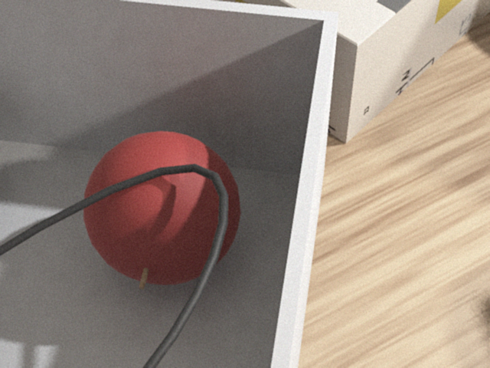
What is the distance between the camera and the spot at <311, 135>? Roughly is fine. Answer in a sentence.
That's 363 mm.
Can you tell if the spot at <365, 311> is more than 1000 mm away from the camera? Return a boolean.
false
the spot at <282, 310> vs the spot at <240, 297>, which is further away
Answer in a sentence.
It's the spot at <240, 297>.
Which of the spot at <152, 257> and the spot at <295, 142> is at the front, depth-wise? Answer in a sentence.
That's the spot at <152, 257>.
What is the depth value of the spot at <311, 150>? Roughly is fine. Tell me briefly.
358 mm from the camera.
